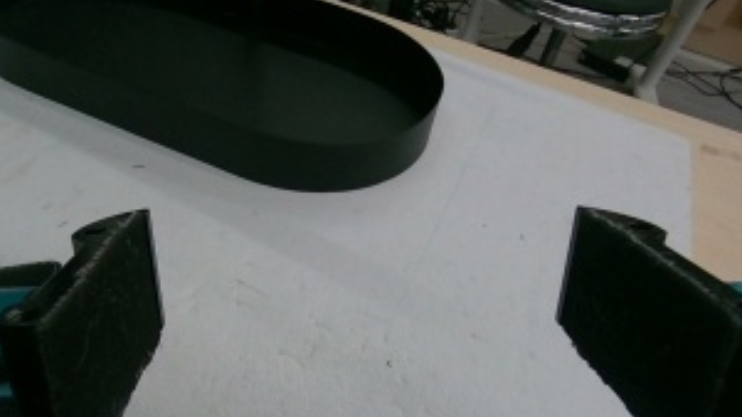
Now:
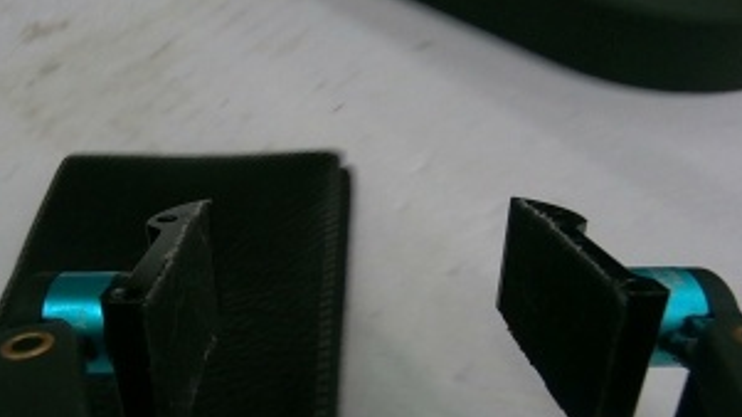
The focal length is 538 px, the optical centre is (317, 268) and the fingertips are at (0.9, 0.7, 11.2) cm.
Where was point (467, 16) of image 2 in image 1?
[171, 143]
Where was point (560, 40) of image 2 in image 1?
[240, 160]
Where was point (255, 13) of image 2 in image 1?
out of view
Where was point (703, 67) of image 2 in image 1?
[342, 173]
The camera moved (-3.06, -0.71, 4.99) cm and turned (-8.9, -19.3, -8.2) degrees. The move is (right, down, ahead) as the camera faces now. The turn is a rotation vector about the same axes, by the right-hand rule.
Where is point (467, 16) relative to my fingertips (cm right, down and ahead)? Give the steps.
Same point in image 1: (171, 143)
Lens distortion: small
Without the rotation = (171, 143) rotated by (8.9, 19.3, 8.2) degrees = (379, 48)
Parallax in x = 379 − 467 = -88 px
Pixels from centre = 379 − 317 = 62 px
Depth = (focal length × move right − pixels from centre × move ahead) ÷ parallax = (538 × (-3.06) − 62 × 4.99) ÷ (-88) = (-1646.28 − 309.38) ÷ (-88) = -1955.66 ÷ (-88) = 22.2 cm
Right of the camera = (x − centre x) × depth ÷ focal length = (467 − 317) × 22.2 ÷ 538 = 6.2 cm
Down from the camera = (y − centre y) × depth ÷ focal length = (16 − 268) × 22.2 ÷ 538 = -10.4 cm
From the fingertips = (right, down, depth) − fingertips = (6.2, -10.4, 22.2) − (0.9, 0.7, 11.2) = (5.3, -11.1, 11.0) cm
Is that point where the fingertips would close? no
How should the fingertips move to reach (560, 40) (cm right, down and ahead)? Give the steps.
Same point in image 1: (240, 160)
Lens distortion: small
Without the rotation = (240, 160) rotated by (8.9, 19.3, 8.2) degrees = (447, 70)
Parallax in x = 447 − 560 = -113 px
Pixels from centre = 447 − 317 = 130 px
Depth = (focal length × move right − pixels from centre × move ahead) ÷ parallax = (538 × (-3.06) − 130 × 4.99) ÷ (-113) = (-1646.28 − 648.7) ÷ (-113) = -2294.98 ÷ (-113) = 20.3 cm
Right of the camera = (x − centre x) × depth ÷ focal length = (560 − 317) × 20.3 ÷ 538 = 9.2 cm
Down from the camera = (y − centre y) × depth ÷ focal length = (40 − 268) × 20.3 ÷ 538 = -8.6 cm
From the fingertips = (right, down, depth) − fingertips = (9.2, -8.6, 20.3) − (0.9, 0.7, 11.2) = (8.3, -9.3, 9.1) cm
Is that point where the fingertips would close? no
